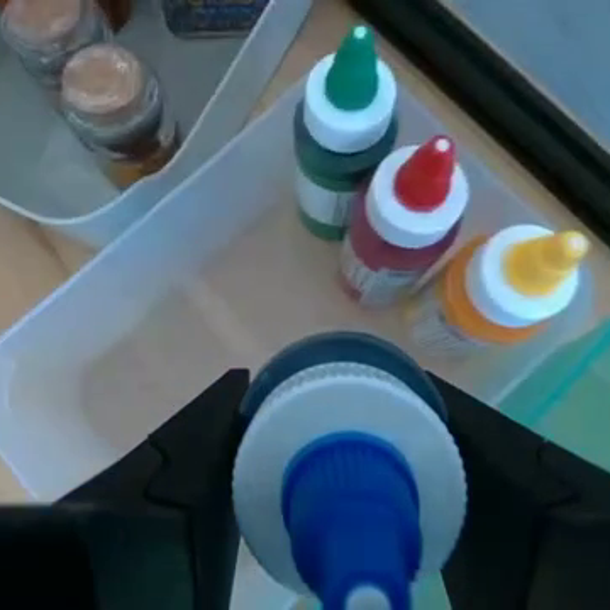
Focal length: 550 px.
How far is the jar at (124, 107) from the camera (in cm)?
21.8
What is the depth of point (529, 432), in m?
0.077
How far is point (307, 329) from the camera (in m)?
0.249
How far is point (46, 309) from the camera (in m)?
0.189
